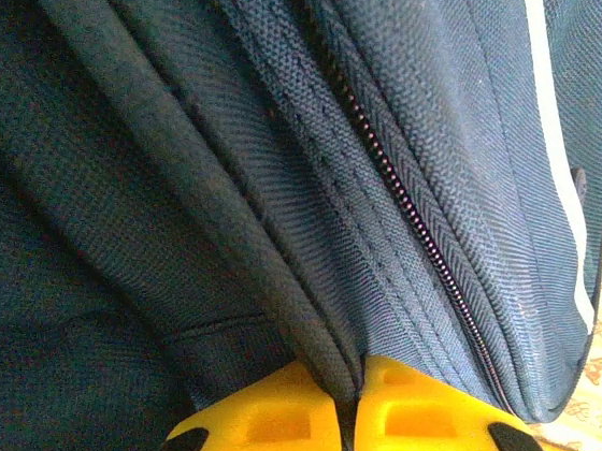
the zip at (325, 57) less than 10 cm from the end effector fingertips yes
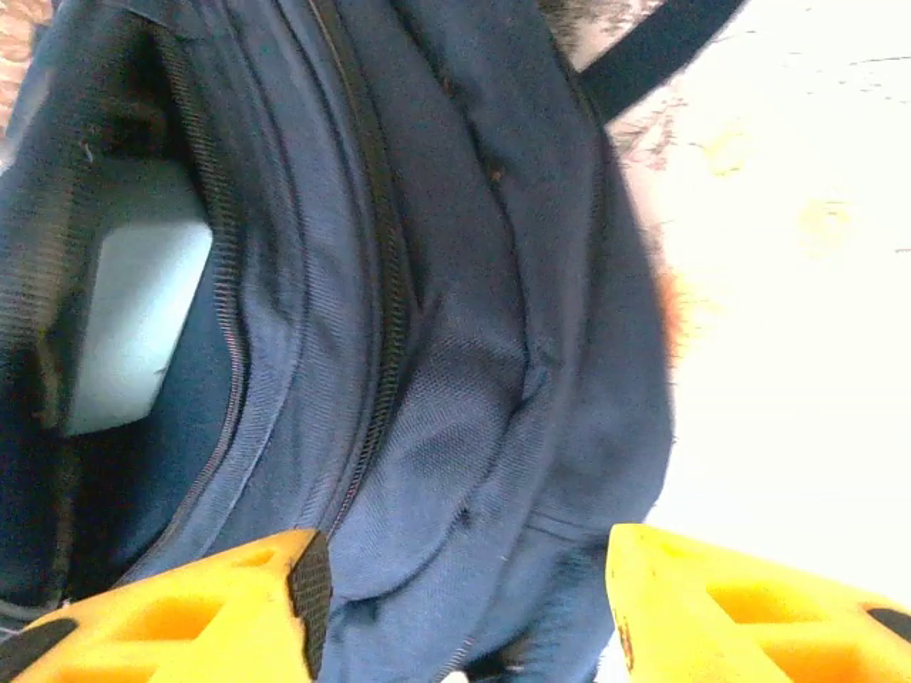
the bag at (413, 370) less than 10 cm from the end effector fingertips yes
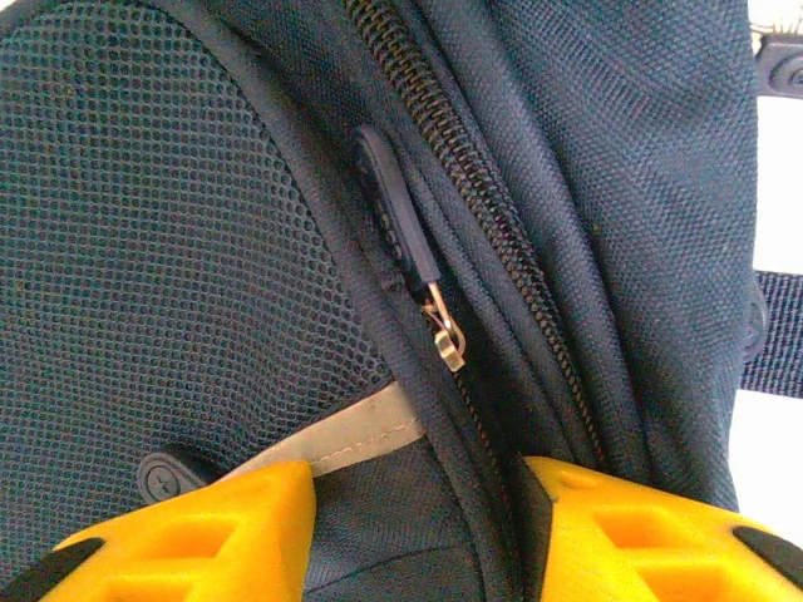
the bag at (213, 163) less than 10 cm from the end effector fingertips yes
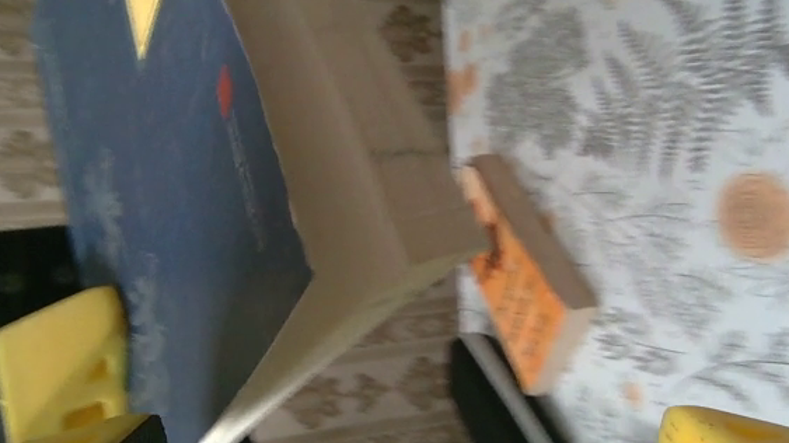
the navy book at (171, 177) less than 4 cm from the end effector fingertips no
